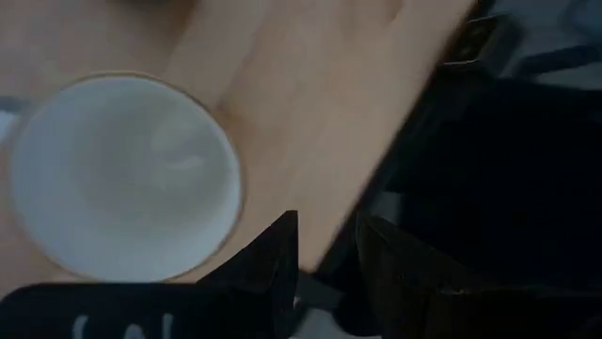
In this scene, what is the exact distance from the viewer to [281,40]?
246 millimetres

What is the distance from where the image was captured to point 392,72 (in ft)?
0.903

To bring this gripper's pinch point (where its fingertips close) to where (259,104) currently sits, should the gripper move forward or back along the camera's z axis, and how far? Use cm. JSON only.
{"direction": "forward", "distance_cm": 14.4}

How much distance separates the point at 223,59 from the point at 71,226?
17.9 centimetres

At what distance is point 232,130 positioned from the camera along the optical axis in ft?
0.831

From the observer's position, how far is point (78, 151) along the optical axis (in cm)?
22.9

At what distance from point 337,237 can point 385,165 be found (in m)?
0.085

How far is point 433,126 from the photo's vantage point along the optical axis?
298 millimetres

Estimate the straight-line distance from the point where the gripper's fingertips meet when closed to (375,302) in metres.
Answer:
0.031

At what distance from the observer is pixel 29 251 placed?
9.33 inches

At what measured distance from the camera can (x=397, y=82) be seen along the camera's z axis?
0.279 metres

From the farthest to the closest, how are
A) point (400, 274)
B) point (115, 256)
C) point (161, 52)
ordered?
point (115, 256) > point (161, 52) > point (400, 274)

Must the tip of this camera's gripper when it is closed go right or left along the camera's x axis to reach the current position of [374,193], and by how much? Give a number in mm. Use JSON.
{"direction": "right", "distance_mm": 60}

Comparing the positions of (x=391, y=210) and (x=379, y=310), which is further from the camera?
(x=391, y=210)

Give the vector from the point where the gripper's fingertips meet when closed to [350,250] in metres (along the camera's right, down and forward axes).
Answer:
(0.038, 0.062, 0.204)

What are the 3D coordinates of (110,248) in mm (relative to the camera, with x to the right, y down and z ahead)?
(-161, 63, 252)

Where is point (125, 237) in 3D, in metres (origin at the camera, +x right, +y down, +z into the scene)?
(-0.149, 0.054, 0.253)

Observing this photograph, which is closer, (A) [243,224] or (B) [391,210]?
(A) [243,224]

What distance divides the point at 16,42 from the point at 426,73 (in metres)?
0.320

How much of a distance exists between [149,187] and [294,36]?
0.172 m

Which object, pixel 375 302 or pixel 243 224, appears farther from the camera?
pixel 243 224

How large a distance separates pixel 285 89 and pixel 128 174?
0.144 metres

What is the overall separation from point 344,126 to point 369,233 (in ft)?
0.648

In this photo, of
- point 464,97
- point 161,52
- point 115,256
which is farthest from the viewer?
point 464,97

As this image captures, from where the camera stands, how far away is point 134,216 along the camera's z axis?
0.822 feet

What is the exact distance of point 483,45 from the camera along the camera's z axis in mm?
246

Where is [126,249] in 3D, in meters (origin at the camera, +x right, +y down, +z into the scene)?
(-0.149, 0.065, 0.255)
